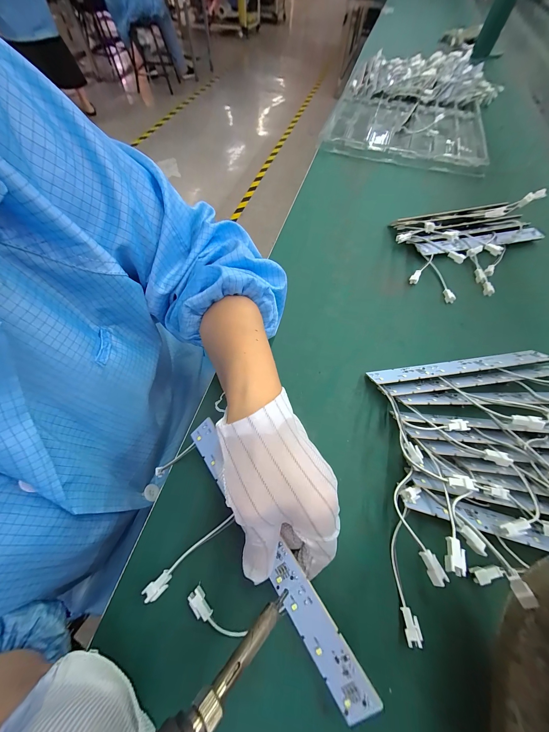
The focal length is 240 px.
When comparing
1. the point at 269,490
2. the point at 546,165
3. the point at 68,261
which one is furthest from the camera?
the point at 546,165

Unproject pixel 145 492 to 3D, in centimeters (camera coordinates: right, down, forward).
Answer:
(-14.9, 14.7, 28.4)

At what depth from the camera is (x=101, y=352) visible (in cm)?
19.4

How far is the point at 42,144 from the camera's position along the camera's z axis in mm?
145

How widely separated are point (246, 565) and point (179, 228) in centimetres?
26.7

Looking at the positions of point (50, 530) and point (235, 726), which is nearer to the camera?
point (235, 726)

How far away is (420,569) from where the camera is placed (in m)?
0.19

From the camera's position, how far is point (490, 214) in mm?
327

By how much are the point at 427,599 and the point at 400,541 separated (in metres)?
0.04

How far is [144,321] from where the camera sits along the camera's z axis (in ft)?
0.77

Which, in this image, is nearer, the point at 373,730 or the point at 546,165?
the point at 373,730

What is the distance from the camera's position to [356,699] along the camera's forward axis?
5.40 inches

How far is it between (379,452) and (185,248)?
0.857 ft

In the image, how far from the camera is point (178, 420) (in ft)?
1.18

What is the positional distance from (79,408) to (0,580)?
11.2 centimetres

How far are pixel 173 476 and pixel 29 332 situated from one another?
15.1 centimetres

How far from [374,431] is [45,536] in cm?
27.5

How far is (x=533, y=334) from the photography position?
308 mm

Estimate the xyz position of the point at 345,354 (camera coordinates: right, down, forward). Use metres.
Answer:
(0.081, -0.013, 0.279)

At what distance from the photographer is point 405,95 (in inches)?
23.52

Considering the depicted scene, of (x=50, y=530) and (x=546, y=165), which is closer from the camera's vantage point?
(x=50, y=530)

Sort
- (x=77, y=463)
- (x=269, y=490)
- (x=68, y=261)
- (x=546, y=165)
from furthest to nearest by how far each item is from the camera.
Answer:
(x=546, y=165) → (x=77, y=463) → (x=68, y=261) → (x=269, y=490)

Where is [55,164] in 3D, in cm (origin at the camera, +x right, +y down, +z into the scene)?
(-13.5, -12.4, 15.0)
